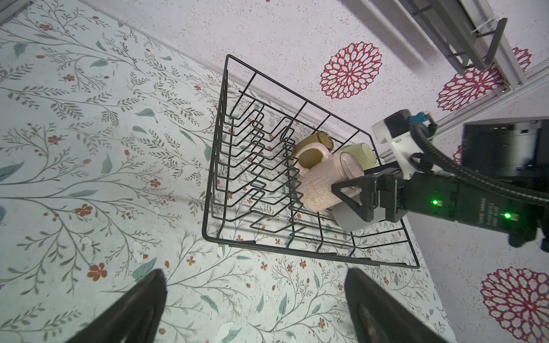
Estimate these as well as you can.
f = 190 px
How big is the gap between the gripper tips and the rack at <256, 216>?
The rack at <256, 216> is 29.0 centimeters away.
